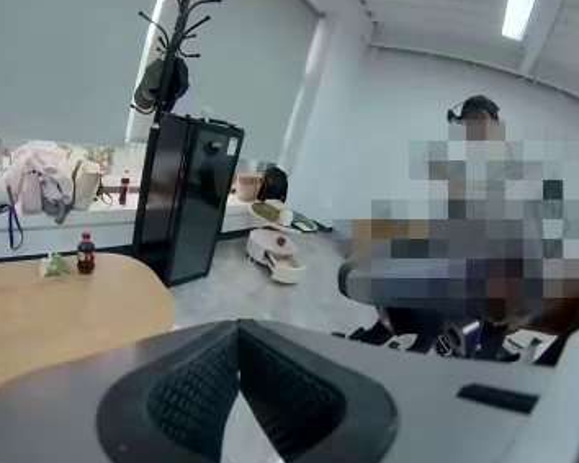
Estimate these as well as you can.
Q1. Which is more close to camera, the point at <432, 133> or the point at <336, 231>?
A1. the point at <432, 133>

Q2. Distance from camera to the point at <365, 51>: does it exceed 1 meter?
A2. yes

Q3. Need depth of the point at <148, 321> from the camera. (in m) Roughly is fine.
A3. 0.7 meters

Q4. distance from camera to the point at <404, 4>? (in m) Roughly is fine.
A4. 2.0 meters

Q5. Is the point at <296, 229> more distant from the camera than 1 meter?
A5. yes

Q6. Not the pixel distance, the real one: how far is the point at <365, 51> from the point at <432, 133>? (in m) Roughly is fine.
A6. 1.4 meters

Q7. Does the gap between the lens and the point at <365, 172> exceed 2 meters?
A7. yes

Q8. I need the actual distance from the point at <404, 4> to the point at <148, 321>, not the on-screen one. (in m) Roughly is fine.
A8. 3.5 meters

